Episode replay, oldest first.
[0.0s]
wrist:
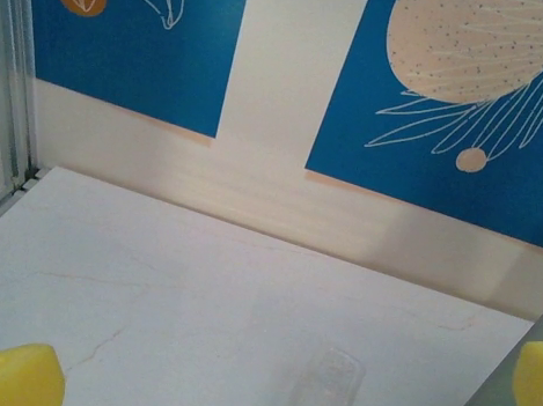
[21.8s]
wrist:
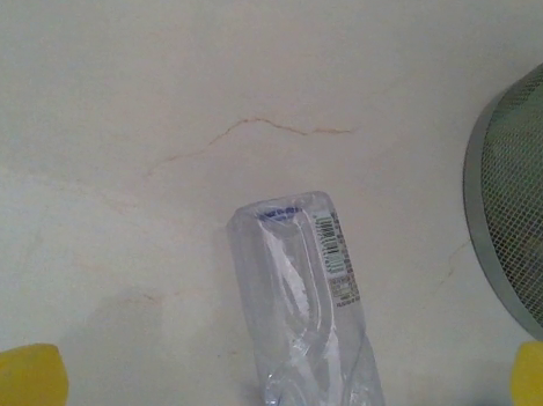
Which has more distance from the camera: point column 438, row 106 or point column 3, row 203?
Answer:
point column 438, row 106
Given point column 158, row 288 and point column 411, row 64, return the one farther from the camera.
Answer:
point column 411, row 64
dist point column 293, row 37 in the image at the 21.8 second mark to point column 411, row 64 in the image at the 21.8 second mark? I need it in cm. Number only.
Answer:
8.6
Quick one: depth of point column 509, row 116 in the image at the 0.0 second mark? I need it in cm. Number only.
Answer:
51.1
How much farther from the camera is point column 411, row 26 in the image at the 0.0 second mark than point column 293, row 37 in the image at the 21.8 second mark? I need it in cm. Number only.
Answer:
18.7
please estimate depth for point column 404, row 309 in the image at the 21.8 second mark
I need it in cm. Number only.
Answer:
26.7
